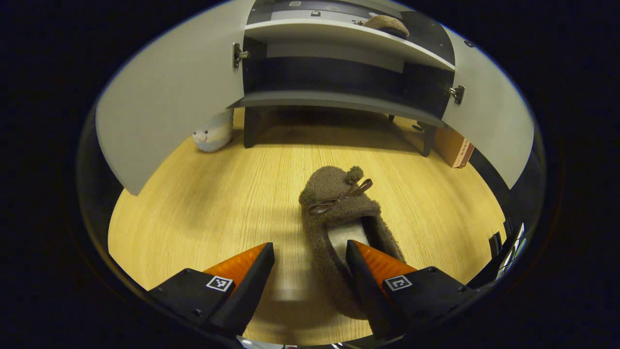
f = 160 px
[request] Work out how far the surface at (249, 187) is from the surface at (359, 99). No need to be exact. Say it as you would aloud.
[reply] twenty-eight centimetres
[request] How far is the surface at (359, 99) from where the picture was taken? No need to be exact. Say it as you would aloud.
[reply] twenty-six centimetres
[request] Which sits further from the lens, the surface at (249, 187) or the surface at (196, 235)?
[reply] the surface at (249, 187)
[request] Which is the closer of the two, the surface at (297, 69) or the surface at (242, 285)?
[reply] the surface at (242, 285)
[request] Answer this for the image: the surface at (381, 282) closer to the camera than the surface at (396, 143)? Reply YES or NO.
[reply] YES
